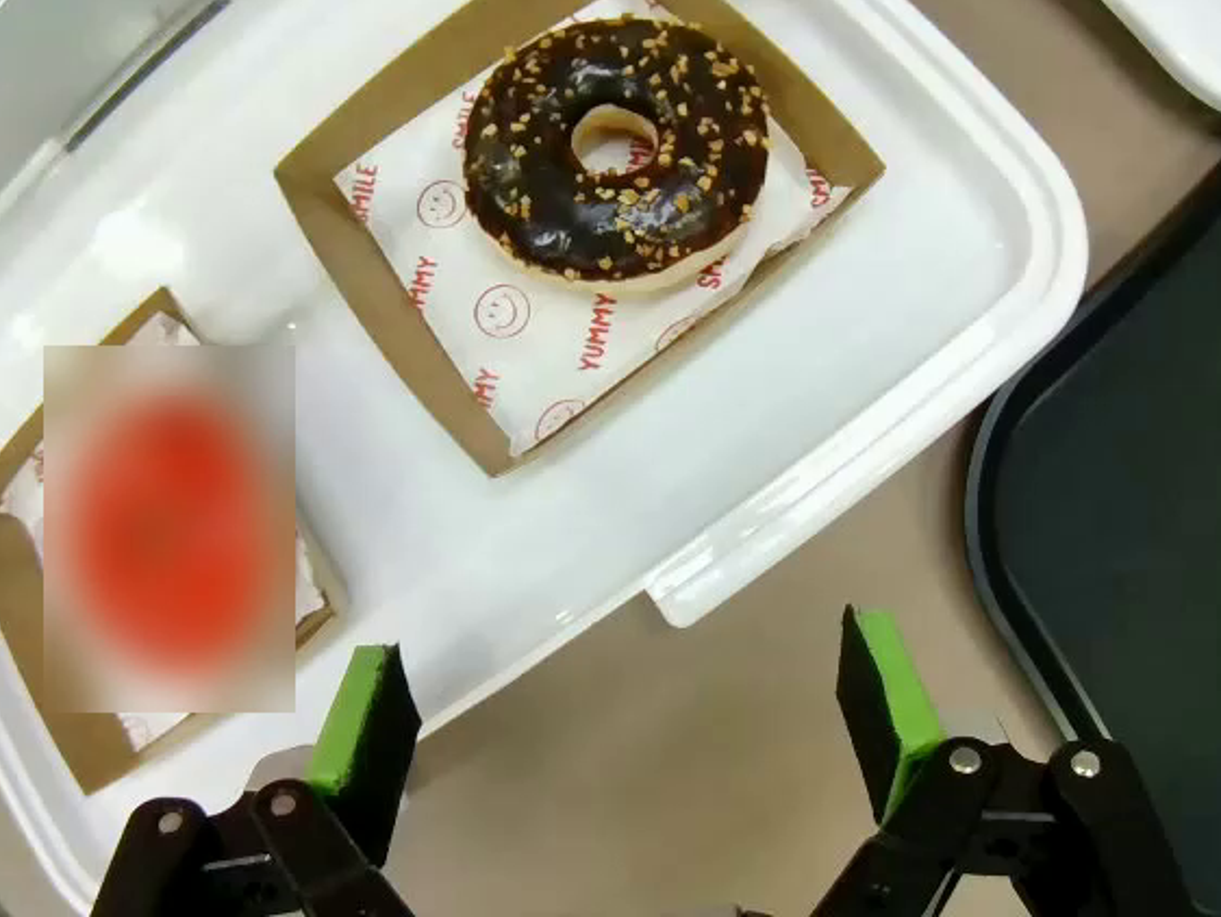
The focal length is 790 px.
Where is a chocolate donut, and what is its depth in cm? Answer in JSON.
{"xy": [665, 81], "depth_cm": 21.7}
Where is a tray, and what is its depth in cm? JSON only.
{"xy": [943, 281], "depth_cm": 22.1}
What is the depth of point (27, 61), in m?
0.239
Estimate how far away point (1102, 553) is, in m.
0.206
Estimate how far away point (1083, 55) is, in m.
0.225
